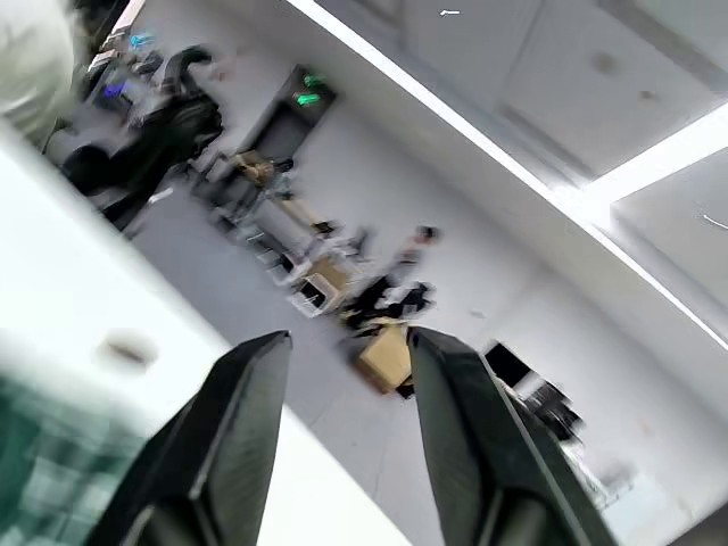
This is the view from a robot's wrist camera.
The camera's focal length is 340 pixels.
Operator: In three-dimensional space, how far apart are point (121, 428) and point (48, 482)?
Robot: 7 cm
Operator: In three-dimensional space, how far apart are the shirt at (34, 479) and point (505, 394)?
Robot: 32 cm
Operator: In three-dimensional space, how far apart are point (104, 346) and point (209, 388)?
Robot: 40 cm
